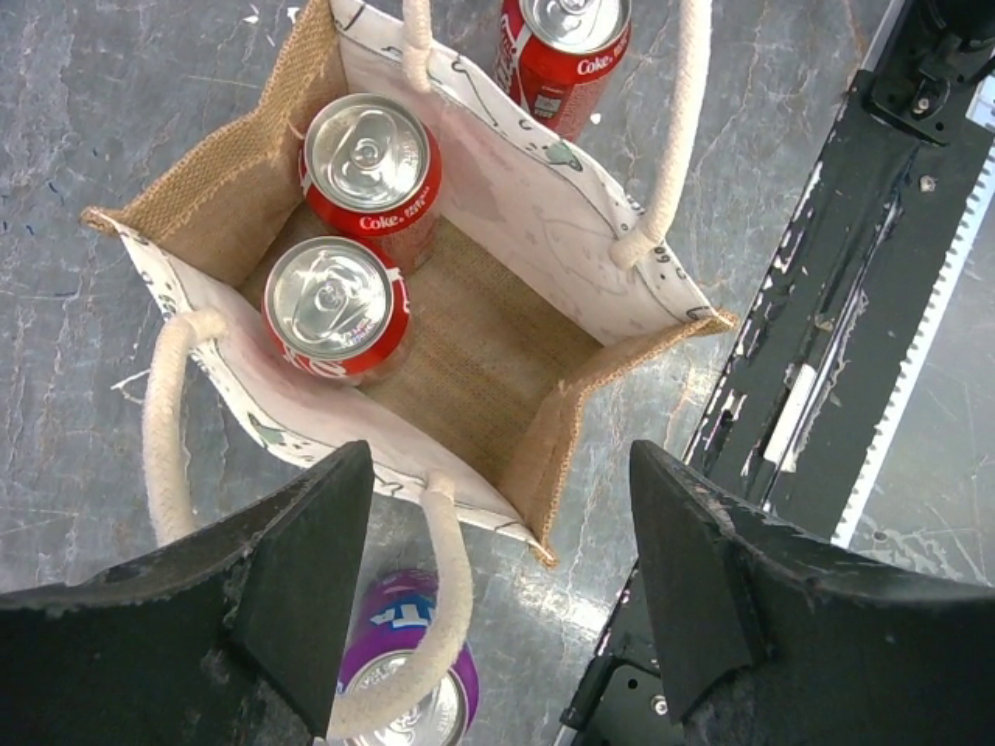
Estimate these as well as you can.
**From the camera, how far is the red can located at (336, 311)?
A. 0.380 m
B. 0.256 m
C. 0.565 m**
B

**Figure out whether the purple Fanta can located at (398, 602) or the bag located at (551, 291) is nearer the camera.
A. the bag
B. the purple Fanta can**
B

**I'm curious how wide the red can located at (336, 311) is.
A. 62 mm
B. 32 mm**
A

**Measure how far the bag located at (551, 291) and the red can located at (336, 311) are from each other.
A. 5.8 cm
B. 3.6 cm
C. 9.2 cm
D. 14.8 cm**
D

